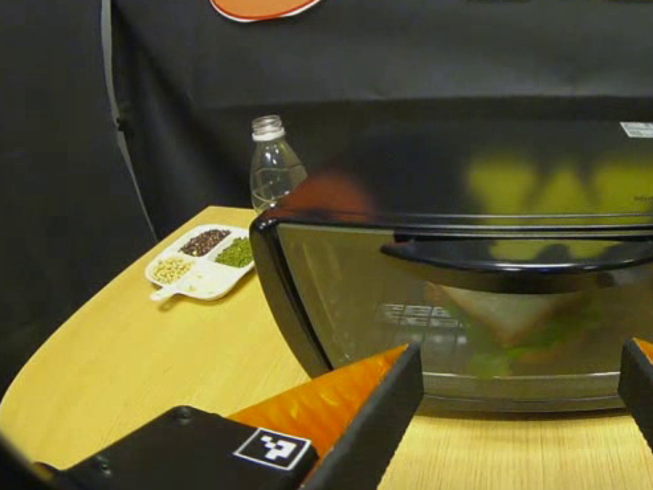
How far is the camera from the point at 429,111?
524mm

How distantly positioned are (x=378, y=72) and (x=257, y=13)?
23.6 centimetres

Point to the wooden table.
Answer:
(125, 347)

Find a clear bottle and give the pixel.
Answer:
(269,164)

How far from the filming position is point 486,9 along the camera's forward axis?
1.432 feet

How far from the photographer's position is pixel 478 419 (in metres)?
0.275

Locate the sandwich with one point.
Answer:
(506, 335)

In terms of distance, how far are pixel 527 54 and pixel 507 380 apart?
448 millimetres

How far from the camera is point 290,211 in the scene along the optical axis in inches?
8.91

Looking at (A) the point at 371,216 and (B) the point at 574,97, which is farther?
(B) the point at 574,97

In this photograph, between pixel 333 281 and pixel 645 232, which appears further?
pixel 333 281

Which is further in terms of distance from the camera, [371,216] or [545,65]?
[545,65]

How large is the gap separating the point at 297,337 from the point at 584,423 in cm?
20.6

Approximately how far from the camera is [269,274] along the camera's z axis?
24.7 cm

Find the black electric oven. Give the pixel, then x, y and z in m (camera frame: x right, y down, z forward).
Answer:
(534, 268), at (0.078, 0.012, 0.147)

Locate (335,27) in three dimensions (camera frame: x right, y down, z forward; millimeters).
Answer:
(-13, -336, 530)

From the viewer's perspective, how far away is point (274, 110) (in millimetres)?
624

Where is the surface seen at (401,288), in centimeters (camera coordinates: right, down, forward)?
(3.7, 2.5, 21.3)

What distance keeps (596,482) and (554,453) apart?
39mm

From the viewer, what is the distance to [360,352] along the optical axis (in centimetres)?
26.3

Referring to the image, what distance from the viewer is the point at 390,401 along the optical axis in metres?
0.126
